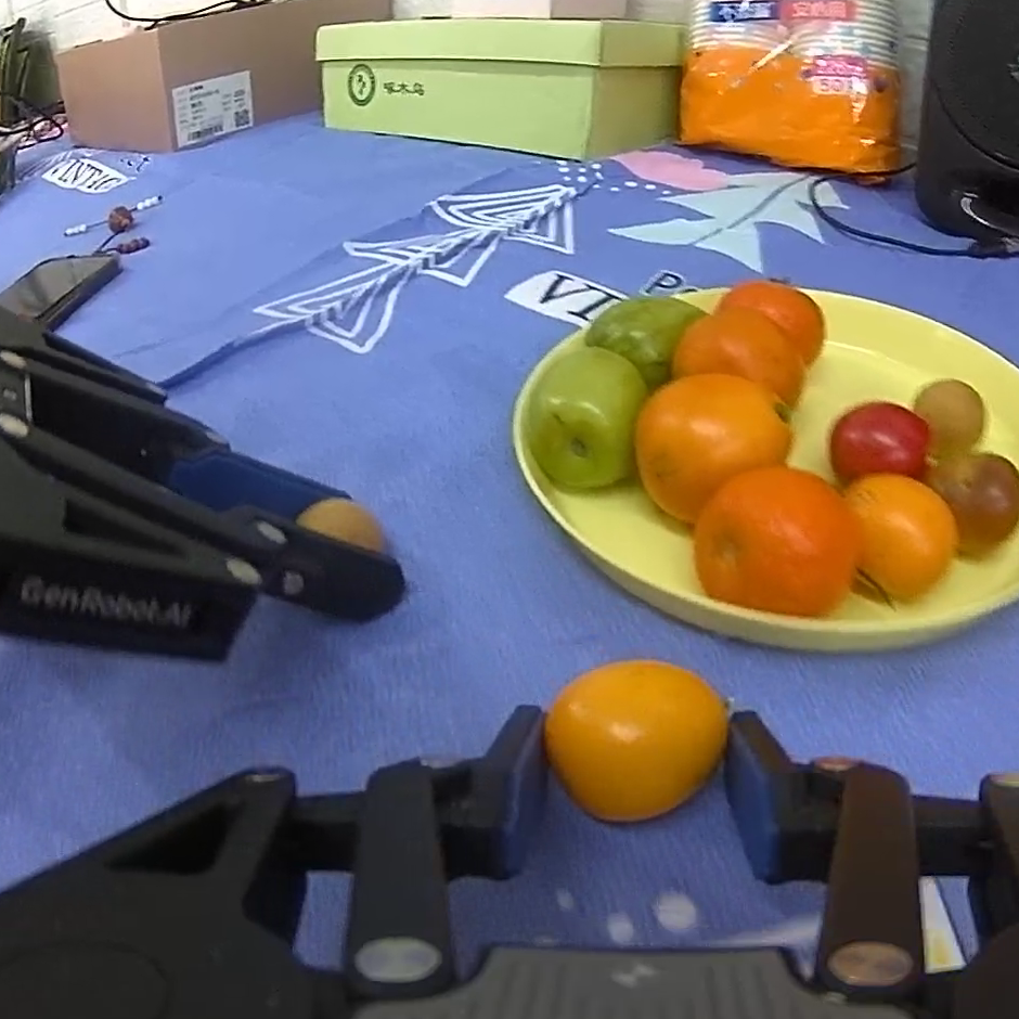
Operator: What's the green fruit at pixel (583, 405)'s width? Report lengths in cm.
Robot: Close to 3.2 cm.
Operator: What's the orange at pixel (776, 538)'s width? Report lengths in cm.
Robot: Close to 4.0 cm.
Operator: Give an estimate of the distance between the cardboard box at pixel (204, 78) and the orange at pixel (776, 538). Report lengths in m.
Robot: About 0.666 m, straight-line.
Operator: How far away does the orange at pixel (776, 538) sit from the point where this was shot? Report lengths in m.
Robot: The orange at pixel (776, 538) sits about 0.180 m away.
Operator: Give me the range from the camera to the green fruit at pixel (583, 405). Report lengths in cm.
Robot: The depth is 22.8 cm.
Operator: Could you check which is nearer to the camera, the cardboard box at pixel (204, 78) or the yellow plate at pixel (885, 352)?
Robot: The closer one is the yellow plate.
